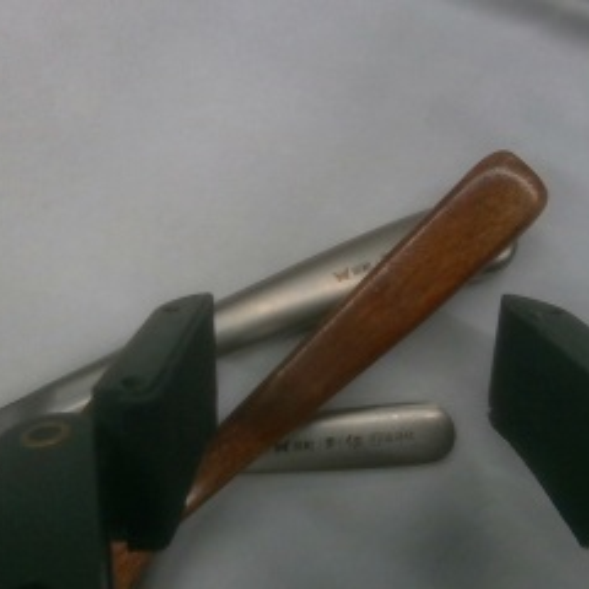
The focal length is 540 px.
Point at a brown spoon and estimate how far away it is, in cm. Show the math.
Location: (492, 202)
Edges: (328, 314), (373, 359)
Size in pixels = sqrt((373 - 328)^2 + (359 - 314)^2) = 64 px
Physical size ≈ 1.3 cm
Depth = focal length * physical size / size in pixels = 540 * 1.3 / 64 = 11.0 cm
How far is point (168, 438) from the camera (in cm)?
7.0
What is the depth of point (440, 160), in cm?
12.4
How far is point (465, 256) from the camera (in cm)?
10.5
